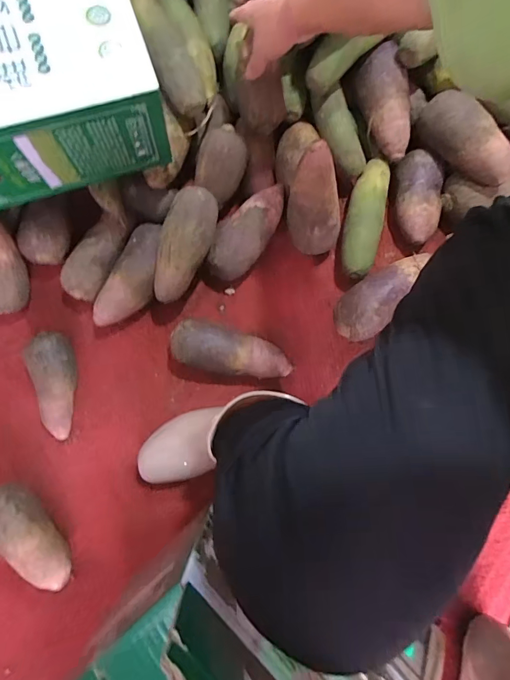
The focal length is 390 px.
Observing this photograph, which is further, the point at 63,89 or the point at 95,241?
the point at 95,241

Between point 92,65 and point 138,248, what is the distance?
231 millimetres

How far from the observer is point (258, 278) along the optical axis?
66.8 centimetres

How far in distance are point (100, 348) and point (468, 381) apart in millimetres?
538

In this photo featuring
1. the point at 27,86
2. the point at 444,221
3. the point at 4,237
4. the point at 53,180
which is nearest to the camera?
the point at 27,86

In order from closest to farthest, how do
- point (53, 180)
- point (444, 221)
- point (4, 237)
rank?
1. point (53, 180)
2. point (4, 237)
3. point (444, 221)

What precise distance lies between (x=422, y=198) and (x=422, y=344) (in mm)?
460

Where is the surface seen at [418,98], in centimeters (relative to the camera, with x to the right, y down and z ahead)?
(27.0, -39.7, 64.9)

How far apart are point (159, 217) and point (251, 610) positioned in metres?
0.574

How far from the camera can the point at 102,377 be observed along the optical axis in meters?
0.616

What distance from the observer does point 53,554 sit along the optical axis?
0.515 m

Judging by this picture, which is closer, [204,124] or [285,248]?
[204,124]

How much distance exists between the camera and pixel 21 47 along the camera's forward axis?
0.417 metres

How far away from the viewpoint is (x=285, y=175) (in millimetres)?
616

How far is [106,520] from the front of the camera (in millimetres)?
585

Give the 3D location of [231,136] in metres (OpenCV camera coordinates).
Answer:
(-0.036, -0.305, 0.591)

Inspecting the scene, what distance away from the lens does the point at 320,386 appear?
63.3 cm

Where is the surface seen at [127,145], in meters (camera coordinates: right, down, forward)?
(-0.160, -0.244, 0.495)

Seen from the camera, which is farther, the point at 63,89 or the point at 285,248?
the point at 285,248

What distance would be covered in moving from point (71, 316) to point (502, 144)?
70.0cm

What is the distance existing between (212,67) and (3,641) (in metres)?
0.898

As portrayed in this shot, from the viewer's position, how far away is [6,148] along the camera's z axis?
433mm

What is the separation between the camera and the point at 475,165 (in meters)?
0.589
